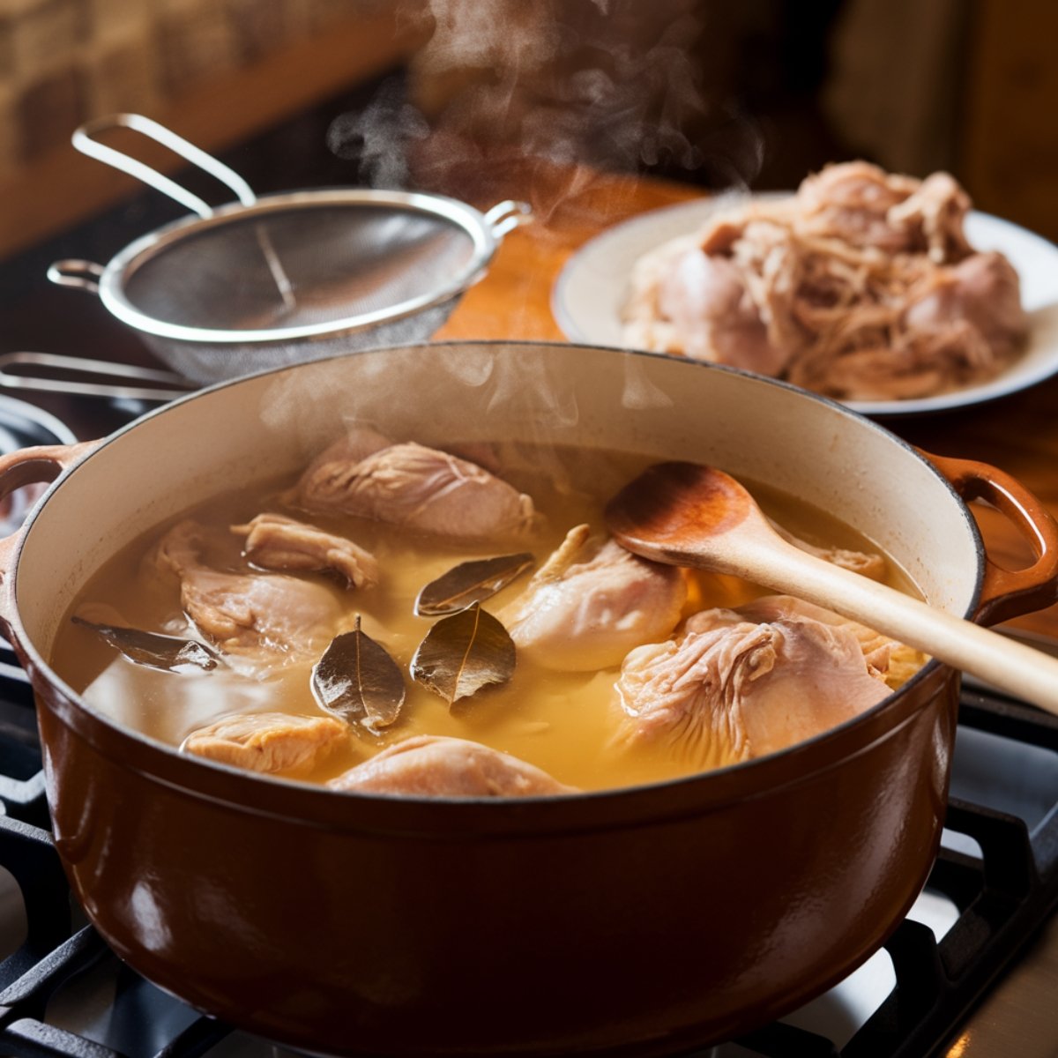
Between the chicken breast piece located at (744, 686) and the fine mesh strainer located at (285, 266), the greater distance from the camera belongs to the fine mesh strainer.
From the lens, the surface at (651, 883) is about 51.1 cm away.
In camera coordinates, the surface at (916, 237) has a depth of 93.9 cm.
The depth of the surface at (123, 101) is 116.9 cm.
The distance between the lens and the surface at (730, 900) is 52.2 cm.
